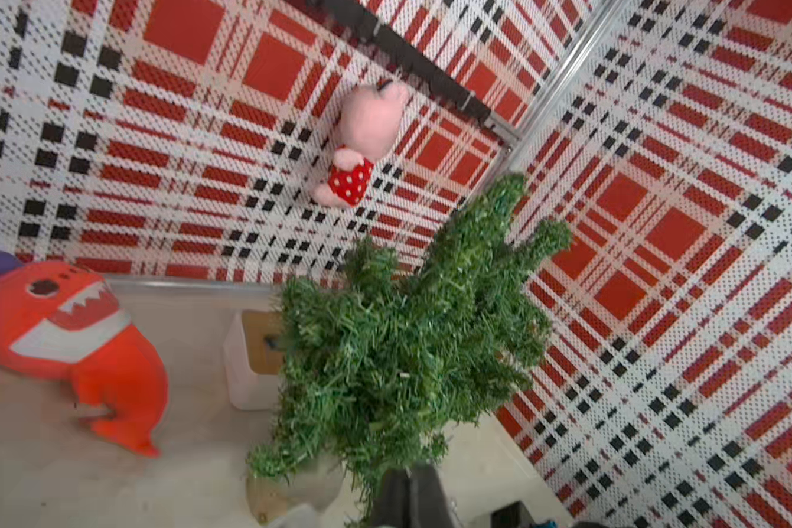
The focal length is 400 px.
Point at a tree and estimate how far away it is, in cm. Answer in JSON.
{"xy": [410, 352], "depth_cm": 33.3}
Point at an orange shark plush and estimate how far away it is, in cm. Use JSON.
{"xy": [55, 328], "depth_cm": 37.3}
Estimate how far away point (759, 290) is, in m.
0.641
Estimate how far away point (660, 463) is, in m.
0.710
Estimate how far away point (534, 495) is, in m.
0.708
